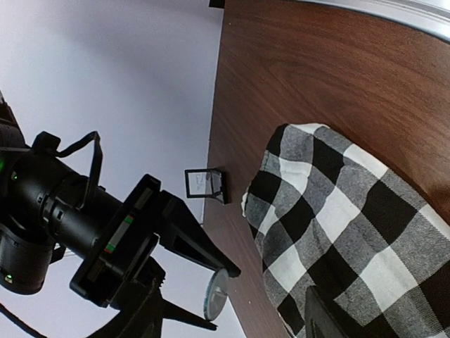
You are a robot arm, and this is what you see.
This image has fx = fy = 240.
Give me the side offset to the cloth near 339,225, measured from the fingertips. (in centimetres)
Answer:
For the cloth near 339,225: 9.3 centimetres to the right.
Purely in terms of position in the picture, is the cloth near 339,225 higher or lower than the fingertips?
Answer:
In the picture, the cloth near 339,225 appears higher than the fingertips.
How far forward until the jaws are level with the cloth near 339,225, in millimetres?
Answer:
Close to 94 millimetres.
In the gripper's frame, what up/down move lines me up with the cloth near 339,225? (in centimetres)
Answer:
The gripper's vertical error to the cloth near 339,225, expressed in its own frame, is 3.1 centimetres down.
